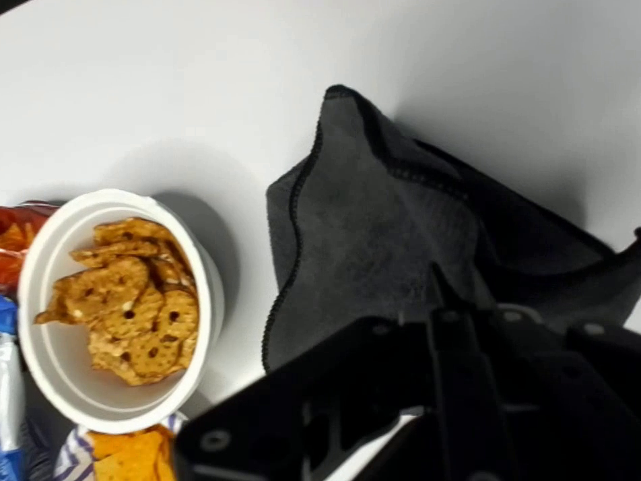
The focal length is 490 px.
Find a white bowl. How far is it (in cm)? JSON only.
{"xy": [112, 407], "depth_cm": 32.8}
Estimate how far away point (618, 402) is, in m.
0.09
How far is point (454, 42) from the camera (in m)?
0.31
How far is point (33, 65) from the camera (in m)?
0.42
